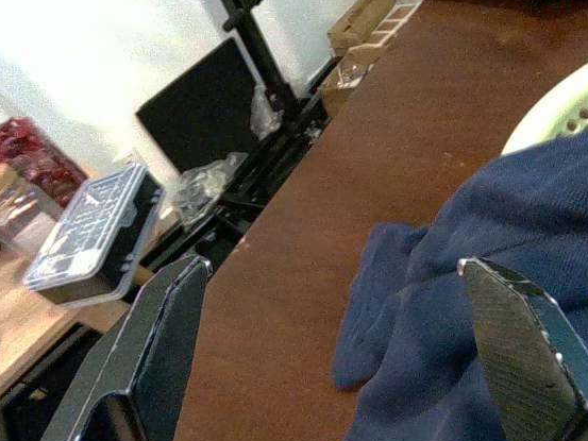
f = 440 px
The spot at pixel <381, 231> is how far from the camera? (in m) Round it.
Close to 0.31 metres.
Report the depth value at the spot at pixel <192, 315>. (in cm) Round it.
Maybe 10 centimetres.
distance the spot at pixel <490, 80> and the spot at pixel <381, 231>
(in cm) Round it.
They're about 22 centimetres apart.
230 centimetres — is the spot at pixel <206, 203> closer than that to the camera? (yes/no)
Yes
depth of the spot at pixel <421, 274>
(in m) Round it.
0.19 metres.
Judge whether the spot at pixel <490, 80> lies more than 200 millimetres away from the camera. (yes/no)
Yes
